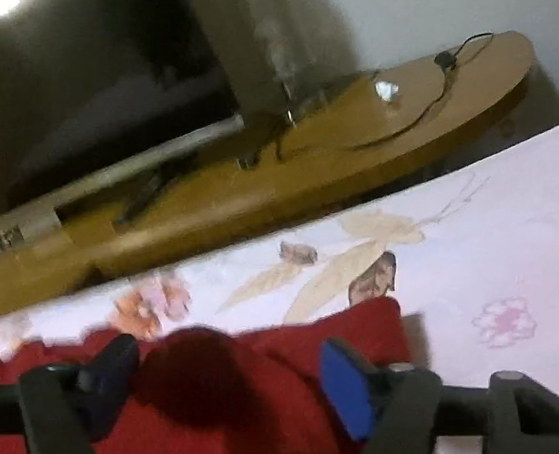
**Question:** Depth-wise, how much farther is point x=113, y=315 than point x=378, y=292?
[A] 8.2 centimeters
[B] 5.3 centimeters
**Answer:** A

**Question:** Please report the distance between the lens and point x=189, y=272.
[A] 209.7 centimeters
[B] 33.7 centimeters
[C] 62.0 centimeters
[D] 114.0 centimeters
**Answer:** B

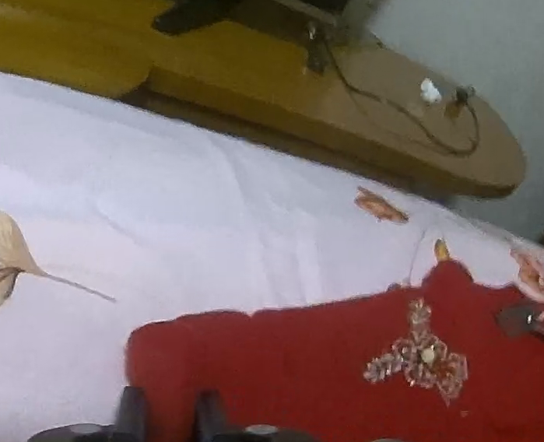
**Question:** Depth-wise, how much farther is point x=95, y=83 than point x=339, y=359?
[A] 50.8 centimeters
[B] 93.1 centimeters
[C] 15.2 centimeters
[D] 27.8 centimeters
**Answer:** D

**Question:** Please report the distance between the lens and point x=75, y=41.
[A] 93.2 centimeters
[B] 50.3 centimeters
**Answer:** B

